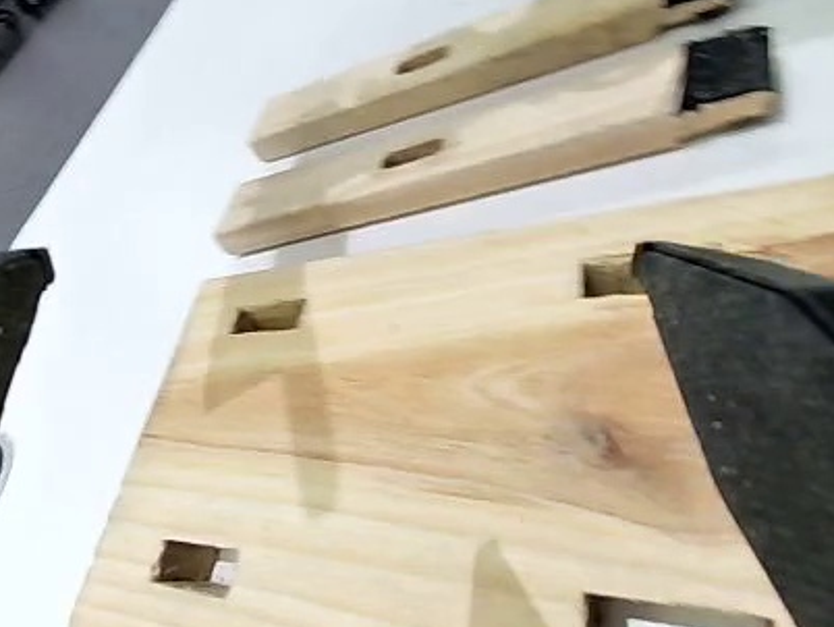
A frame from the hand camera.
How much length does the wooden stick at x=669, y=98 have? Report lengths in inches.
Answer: 9.6 inches
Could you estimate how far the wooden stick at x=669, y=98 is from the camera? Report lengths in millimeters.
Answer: 213 millimeters
